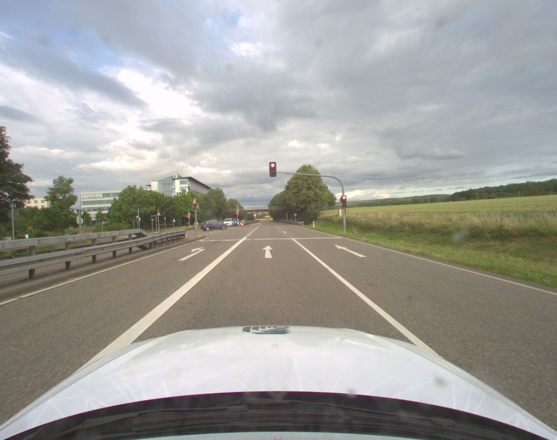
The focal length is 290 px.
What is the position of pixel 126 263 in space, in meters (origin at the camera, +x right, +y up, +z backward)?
(-5.47, -1.55, -10.04)

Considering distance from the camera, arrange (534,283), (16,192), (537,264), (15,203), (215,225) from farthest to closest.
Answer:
(215,225)
(15,203)
(16,192)
(537,264)
(534,283)

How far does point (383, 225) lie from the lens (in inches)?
1011

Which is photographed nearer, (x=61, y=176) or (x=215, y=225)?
(x=215, y=225)

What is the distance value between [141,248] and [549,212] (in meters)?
23.7

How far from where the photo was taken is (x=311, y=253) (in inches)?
476

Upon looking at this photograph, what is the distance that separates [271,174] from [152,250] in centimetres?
1453

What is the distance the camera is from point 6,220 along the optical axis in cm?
1961

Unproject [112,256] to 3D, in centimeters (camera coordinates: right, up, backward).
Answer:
(-712, -153, -1190)

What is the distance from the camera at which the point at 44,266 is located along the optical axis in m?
6.98

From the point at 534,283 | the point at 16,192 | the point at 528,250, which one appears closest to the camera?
the point at 534,283

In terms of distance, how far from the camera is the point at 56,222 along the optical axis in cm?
5610

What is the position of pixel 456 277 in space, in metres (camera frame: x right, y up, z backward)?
(4.25, -1.36, -7.17)

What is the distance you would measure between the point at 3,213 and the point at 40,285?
19.2 metres

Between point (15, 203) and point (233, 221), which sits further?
point (233, 221)

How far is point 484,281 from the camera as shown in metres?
6.70

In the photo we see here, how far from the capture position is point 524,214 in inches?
766

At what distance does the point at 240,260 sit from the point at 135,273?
11.6 ft

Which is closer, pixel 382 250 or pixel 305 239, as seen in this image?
pixel 382 250

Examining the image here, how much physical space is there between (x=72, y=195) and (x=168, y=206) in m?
21.2

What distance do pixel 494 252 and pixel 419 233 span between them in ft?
24.4

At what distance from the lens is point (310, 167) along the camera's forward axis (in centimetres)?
6806

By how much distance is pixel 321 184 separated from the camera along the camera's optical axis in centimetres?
6456
